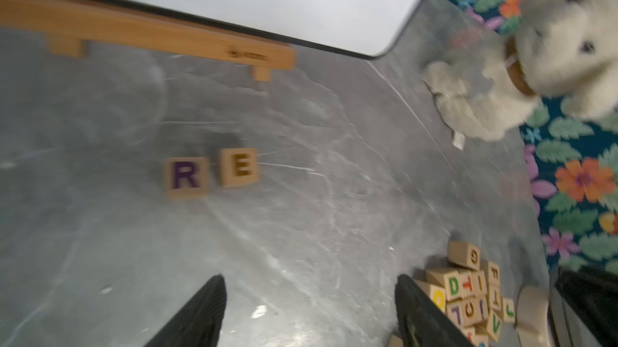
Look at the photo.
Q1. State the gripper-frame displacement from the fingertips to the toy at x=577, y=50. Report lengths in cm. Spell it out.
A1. right by twenty-nine centimetres; up by seven centimetres; forward by twenty-one centimetres

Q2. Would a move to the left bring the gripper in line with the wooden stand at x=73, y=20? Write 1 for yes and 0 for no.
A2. 1

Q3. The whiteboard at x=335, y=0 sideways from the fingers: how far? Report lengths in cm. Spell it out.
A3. right by two centimetres

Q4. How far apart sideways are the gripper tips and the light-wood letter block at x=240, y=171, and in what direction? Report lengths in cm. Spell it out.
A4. left by six centimetres

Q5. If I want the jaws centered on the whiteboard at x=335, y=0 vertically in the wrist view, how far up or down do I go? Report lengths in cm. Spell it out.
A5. up by eleven centimetres

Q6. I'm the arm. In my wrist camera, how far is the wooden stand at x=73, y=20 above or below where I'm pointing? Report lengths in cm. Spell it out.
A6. up by ten centimetres

